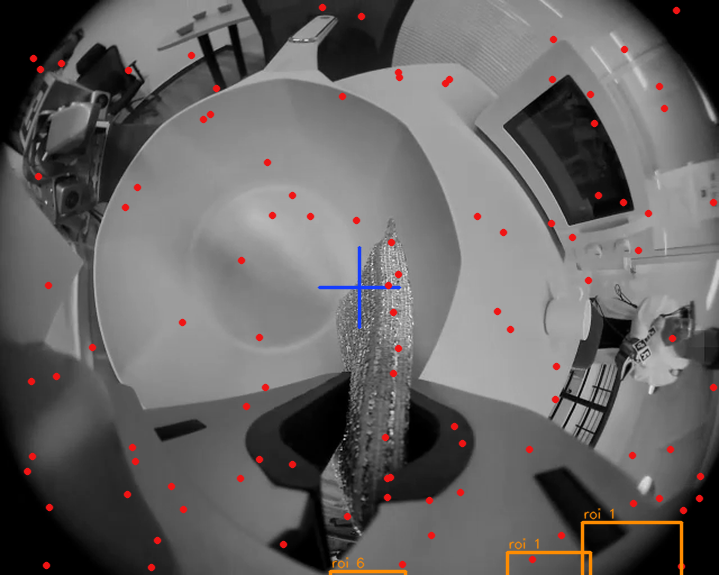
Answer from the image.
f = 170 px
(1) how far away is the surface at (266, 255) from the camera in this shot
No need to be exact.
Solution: It's about 18 cm away.
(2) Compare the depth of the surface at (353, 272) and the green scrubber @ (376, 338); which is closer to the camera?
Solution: The green scrubber @ (376, 338) is nearer the lens.
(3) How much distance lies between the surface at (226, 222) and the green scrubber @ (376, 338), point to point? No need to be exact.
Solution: It comes to 21 cm.
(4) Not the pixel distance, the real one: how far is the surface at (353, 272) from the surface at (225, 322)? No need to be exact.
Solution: Straight line: 16 cm.
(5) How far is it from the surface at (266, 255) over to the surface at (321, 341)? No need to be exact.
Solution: Roughly 12 cm.
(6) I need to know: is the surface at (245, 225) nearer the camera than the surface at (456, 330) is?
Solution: Yes.
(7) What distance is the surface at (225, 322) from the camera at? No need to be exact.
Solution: 16 cm from the camera.
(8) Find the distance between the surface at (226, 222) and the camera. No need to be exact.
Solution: Looks like 16 cm.
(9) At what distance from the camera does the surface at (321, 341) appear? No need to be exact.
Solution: It's about 18 cm away.
